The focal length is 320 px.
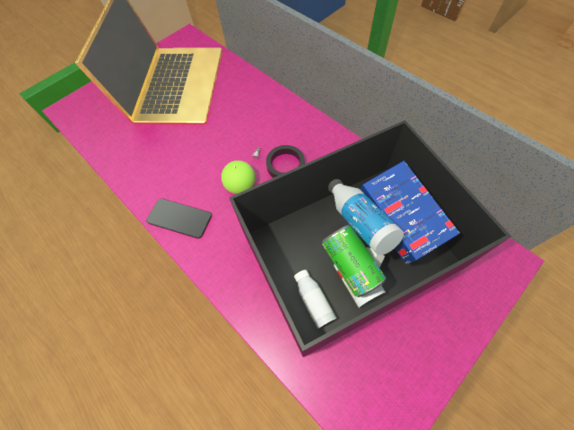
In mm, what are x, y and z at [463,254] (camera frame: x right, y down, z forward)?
(372, 84, 675)

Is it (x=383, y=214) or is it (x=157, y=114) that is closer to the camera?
(x=383, y=214)

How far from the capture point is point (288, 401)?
1.228m

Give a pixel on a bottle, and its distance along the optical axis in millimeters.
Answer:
(366,218), 552 millimeters

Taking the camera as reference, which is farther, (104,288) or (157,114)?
(104,288)

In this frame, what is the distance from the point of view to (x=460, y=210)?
2.047ft

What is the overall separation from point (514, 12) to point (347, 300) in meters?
2.580

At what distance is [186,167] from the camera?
85.2 cm

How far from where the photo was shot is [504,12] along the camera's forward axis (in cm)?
202.5

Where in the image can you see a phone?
[179,218]

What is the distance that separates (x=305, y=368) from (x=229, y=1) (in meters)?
1.181

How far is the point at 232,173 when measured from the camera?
0.746 meters

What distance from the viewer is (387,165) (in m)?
0.798

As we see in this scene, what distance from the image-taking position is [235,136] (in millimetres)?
892

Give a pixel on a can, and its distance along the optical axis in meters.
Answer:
[353, 261], 0.567 meters

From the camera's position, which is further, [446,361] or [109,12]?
[109,12]

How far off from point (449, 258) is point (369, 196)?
25.2 cm

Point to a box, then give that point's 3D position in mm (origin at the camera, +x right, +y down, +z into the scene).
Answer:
(410,211), at (231, -6, 598)

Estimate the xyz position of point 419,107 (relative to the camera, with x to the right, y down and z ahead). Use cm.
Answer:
(34.4, -28.1, 83.1)

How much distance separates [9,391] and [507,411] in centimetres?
193.7

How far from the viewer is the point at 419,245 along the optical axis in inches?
22.81
